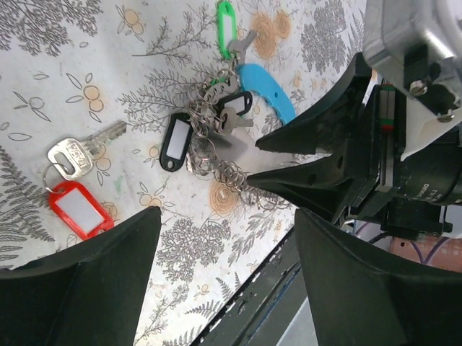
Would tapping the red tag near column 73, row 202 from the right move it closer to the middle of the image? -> no
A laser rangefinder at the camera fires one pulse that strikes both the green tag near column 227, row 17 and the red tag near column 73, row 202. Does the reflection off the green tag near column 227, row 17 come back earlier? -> no
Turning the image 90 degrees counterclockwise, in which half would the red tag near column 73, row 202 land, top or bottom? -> bottom
